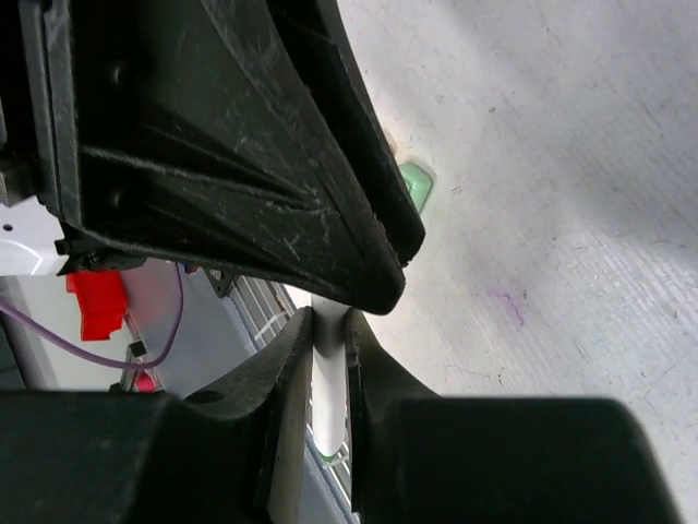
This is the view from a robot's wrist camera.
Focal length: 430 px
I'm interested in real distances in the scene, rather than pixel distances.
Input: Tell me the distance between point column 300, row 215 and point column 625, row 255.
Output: 15 cm
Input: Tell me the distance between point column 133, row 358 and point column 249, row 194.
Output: 86 cm
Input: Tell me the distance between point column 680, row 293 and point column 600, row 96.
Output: 9 cm
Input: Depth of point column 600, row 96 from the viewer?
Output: 17 cm
